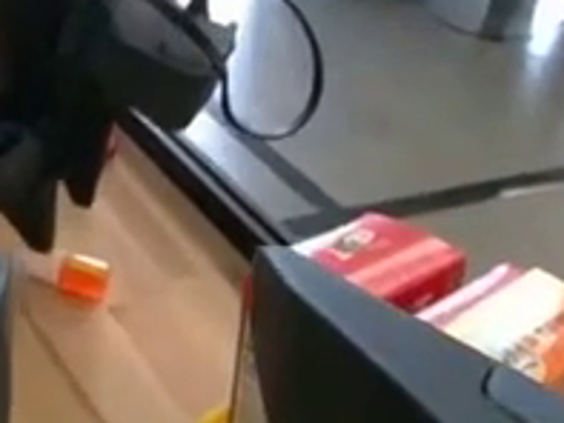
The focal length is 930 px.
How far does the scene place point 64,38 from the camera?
1.282ft

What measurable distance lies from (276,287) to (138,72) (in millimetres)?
306

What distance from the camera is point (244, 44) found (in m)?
2.91

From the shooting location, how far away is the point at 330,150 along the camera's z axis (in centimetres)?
246.5

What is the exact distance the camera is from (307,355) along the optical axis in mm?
93

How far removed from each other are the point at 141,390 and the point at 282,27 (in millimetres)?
2744

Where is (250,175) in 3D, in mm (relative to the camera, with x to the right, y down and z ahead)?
(-83, -87, 2276)

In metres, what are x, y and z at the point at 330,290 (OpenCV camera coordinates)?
(0.004, 0.008, 0.097)

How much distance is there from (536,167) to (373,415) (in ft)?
8.66

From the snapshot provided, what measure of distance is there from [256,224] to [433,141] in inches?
84.16

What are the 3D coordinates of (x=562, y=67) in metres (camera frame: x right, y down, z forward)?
(0.888, -0.482, 3.299)

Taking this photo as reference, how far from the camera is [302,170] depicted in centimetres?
234.4

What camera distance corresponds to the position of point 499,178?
100.18 inches

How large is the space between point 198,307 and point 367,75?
8.141 feet

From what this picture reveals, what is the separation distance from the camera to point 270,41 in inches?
116.83

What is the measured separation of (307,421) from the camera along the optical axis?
0.09 m

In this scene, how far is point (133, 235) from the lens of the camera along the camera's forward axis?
1.756 ft
